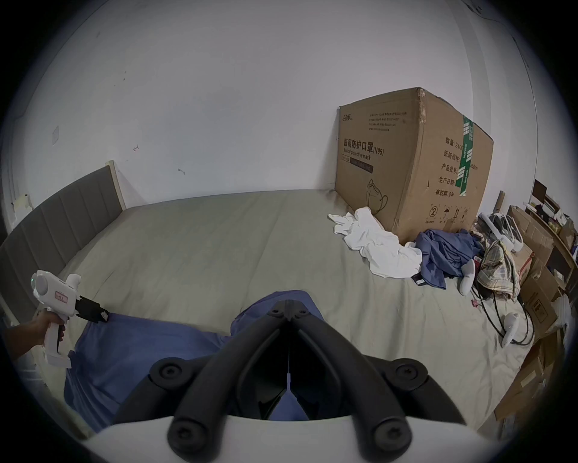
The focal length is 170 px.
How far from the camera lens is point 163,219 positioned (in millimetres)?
682

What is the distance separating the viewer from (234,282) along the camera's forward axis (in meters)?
0.383

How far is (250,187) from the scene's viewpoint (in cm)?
96.4

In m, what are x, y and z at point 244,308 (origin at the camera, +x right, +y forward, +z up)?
(-0.091, 0.323, -0.156)

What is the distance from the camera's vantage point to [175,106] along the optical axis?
2.127 feet

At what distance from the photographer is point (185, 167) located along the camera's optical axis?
84.9 centimetres

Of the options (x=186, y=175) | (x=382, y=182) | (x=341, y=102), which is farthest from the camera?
(x=186, y=175)

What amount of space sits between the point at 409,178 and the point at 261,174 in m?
0.761

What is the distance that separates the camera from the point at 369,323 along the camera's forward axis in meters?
0.283

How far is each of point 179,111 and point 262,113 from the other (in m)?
0.482

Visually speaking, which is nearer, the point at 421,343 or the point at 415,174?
the point at 421,343

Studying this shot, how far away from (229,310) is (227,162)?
815 mm

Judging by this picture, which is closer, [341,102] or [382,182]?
[382,182]

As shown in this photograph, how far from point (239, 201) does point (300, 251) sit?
19.48 inches

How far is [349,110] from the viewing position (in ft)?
2.164

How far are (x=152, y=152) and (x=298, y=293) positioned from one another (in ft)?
3.734

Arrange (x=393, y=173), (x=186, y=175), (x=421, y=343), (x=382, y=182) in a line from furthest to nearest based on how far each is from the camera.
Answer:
(x=186, y=175) → (x=382, y=182) → (x=393, y=173) → (x=421, y=343)

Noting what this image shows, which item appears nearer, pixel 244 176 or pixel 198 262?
pixel 198 262

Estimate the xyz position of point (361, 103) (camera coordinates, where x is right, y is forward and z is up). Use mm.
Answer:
(301, 538, 534)

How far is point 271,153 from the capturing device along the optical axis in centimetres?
87.5

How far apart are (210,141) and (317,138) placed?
0.593 m

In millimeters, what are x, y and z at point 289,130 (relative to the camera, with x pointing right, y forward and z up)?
(5, 817, 546)

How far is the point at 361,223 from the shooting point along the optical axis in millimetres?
543
